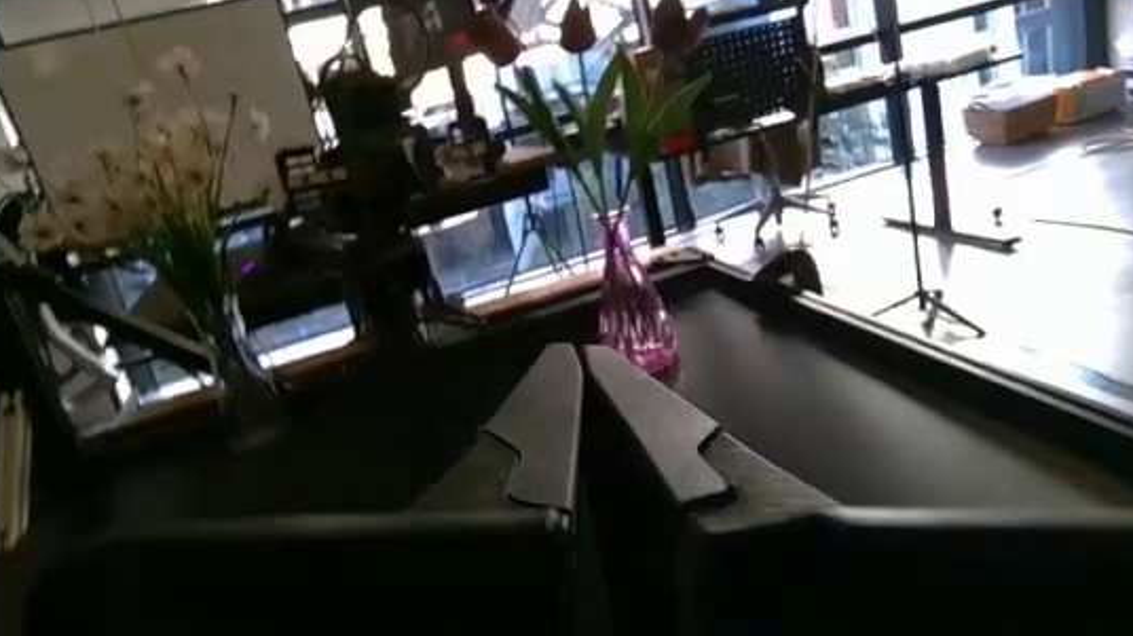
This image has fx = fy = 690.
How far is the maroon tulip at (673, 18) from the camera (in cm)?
52.4
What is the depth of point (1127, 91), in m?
4.313
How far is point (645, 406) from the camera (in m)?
0.081
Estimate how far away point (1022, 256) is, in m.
2.790
